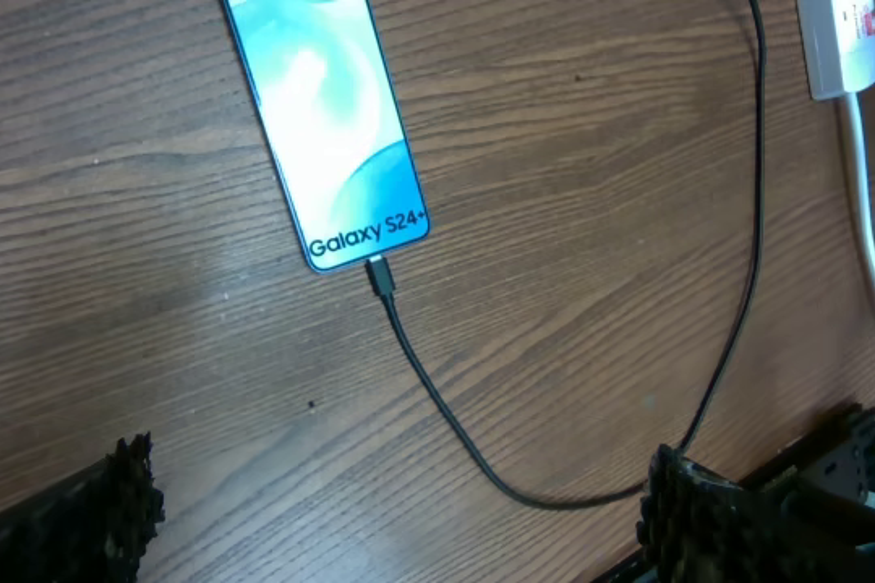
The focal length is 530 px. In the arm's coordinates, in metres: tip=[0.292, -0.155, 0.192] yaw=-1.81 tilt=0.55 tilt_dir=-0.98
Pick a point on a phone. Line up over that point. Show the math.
Phone: pixel (307, 39)
Spot straight below the gripper: (256, 335)
Offset right in the picture ≈ 0.025 m
Offset up in the picture ≈ 0.155 m
Picture right, in the arm's axes = (cos(yaw), sin(yaw)) = (cos(-1.81), sin(-1.81)) = (-0.237, -0.972)
Picture up, in the arm's axes = (-sin(yaw), cos(yaw)) = (0.972, -0.237)
Move = offset right * picture right + offset up * picture up = 0.025 * (-0.237, -0.972) + 0.155 * (0.972, -0.237) = (0.145, -0.061) m
New position = tip + move = (0.292, -0.155) + (0.145, -0.061) = (0.437, -0.216) m
Distance to move = sqrt(0.145^2 + (-0.061)^2) = 0.157 m
Lined up before moving (within 0.02 m)? 0.157 >= 0.02, so no
